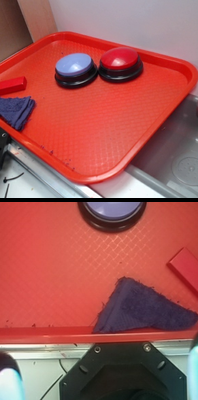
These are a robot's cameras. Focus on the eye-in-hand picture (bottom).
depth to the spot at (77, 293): 11.4 inches
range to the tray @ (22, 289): 11.5 inches
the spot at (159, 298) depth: 10.8 inches
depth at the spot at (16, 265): 11.4 inches
